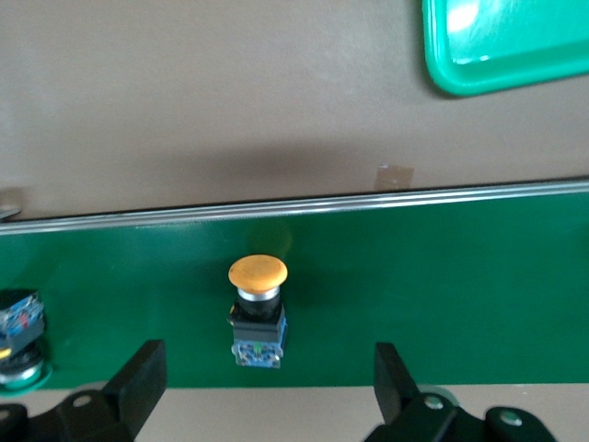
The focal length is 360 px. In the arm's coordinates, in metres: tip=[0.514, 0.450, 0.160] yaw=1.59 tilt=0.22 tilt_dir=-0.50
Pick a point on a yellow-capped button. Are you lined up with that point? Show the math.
Yellow-capped button: at (256, 273)
Spot straight below the gripper: (294, 266)
Error right in the image ~ -0.024 m
Error up in the image ~ 0.000 m
Image right, in the arm's axes = (cos(yaw), sin(yaw)) = (cos(1.59), sin(1.59)) = (-0.019, 1.000)
Image up, in the arm's axes = (-sin(yaw), cos(yaw)) = (-1.000, -0.019)
Move = error right * image right + error up * image up = -0.024 * (-0.019, 1.000) + 0.000 * (-1.000, -0.019) = (0.000, -0.024) m
Goal = tip + move = (0.514, 0.450) + (0.000, -0.024) = (0.514, 0.426) m
Distance to move = sqrt(0.000**2 + (-0.024)**2) = 0.024 m
Lined up (within 0.02 m)? 0.024 >= 0.02, so no
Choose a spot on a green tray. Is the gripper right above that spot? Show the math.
Green tray: at (485, 45)
Spot straight below the gripper: (294, 266)
Error right in the image ~ 0.135 m
Error up in the image ~ 0.150 m
Image right, in the arm's axes = (cos(yaw), sin(yaw)) = (cos(1.59), sin(1.59)) = (-0.019, 1.000)
Image up, in the arm's axes = (-sin(yaw), cos(yaw)) = (-1.000, -0.019)
Move = error right * image right + error up * image up = 0.135 * (-0.019, 1.000) + 0.150 * (-1.000, -0.019) = (-0.153, 0.132) m
Goal = tip + move = (0.514, 0.450) + (-0.153, 0.132) = (0.361, 0.582) m
Distance to move = sqrt((-0.153)**2 + 0.132**2) = 0.202 m
Lined up (within 0.02 m)? 0.202 >= 0.02, so no
